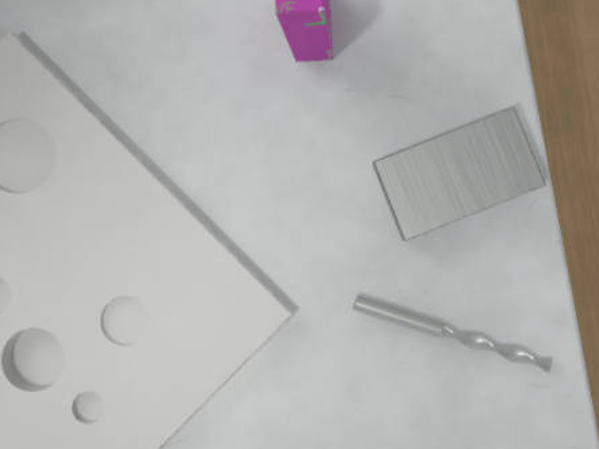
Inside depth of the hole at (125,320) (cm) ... 0.3
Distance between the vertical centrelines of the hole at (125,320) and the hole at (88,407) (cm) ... 4.5
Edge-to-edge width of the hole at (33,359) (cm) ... 3.1
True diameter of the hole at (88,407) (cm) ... 1.6
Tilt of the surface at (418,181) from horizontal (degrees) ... 0
